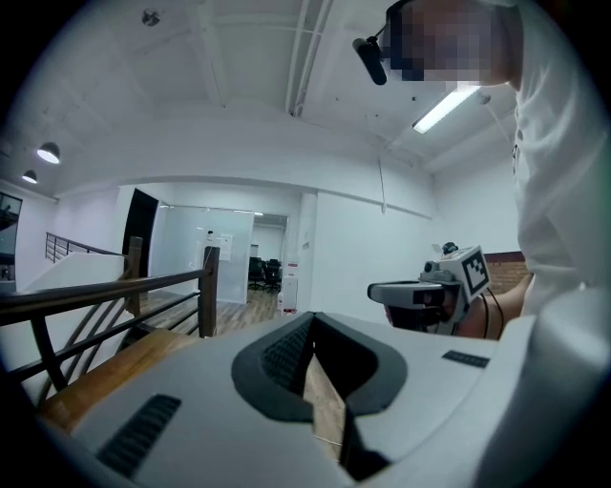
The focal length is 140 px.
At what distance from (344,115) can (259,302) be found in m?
4.41

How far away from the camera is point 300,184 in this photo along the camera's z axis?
176.8 cm

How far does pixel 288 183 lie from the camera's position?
1745mm

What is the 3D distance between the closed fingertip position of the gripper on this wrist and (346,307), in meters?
1.98

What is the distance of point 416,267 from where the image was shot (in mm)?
2123

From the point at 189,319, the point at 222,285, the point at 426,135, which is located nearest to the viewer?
the point at 426,135

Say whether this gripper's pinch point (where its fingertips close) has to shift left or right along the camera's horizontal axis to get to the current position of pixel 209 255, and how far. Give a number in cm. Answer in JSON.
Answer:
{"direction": "left", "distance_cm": 120.3}

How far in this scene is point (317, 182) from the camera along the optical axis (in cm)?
181.7

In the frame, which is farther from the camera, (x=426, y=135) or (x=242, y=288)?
(x=242, y=288)

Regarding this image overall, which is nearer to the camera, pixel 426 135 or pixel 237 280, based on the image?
pixel 426 135

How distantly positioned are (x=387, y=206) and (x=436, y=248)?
1.39 m

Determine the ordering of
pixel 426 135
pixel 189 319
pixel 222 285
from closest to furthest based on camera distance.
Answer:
1. pixel 426 135
2. pixel 189 319
3. pixel 222 285

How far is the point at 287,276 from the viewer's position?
3.01 metres

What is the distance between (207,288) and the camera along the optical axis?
1467 mm

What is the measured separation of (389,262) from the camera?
6.581 ft

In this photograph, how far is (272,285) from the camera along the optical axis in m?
5.11

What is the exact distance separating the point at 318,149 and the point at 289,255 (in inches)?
87.62

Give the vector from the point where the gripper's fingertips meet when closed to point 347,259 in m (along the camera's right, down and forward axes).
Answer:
(0.500, 0.180, 1.758)

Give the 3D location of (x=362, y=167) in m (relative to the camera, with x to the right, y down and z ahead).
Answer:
(0.821, -1.153, 1.993)

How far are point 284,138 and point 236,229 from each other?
2515mm

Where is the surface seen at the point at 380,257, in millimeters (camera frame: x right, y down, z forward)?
(1049, 229, 1977)

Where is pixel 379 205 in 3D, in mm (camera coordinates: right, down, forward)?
(1076, -562, 2031)

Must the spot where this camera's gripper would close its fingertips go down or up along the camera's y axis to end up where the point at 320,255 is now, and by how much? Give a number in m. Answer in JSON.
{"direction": "down", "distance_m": 0.120}

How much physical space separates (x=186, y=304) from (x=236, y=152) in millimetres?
3225

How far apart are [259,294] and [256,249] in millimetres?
1724

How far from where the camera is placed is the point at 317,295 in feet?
5.76

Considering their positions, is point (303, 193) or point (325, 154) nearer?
point (325, 154)
